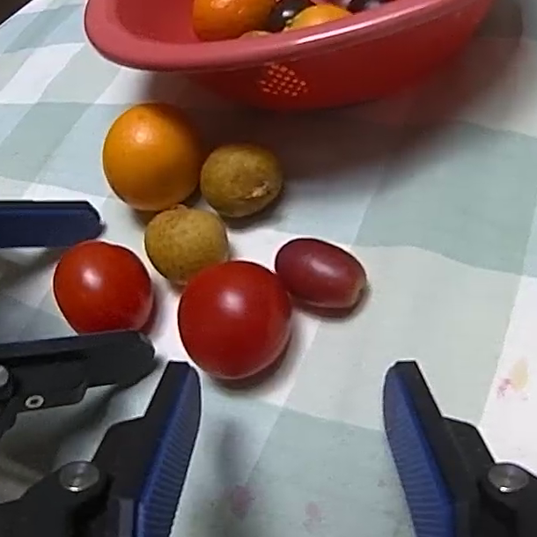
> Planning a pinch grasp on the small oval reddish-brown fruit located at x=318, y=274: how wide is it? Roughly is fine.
~18 mm
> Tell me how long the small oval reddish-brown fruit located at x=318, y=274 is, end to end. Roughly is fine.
~27 mm
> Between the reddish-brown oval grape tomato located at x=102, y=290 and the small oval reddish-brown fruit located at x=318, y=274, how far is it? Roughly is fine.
~64 mm
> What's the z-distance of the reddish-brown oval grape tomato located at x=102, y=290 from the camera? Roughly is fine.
~154 mm
